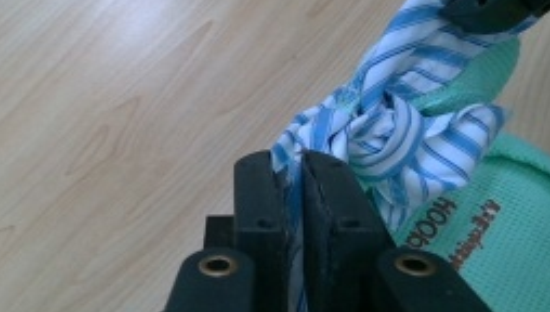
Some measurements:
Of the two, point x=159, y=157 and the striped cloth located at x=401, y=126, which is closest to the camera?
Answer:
Should be the striped cloth located at x=401, y=126.
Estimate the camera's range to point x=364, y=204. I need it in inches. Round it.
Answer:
I'd say 3 in.
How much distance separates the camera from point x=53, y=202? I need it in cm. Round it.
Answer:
It's about 24 cm away.
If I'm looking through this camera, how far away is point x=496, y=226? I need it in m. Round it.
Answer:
Maybe 0.21 m.
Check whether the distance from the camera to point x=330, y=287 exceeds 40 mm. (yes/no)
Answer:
yes
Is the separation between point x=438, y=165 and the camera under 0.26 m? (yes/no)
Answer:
yes
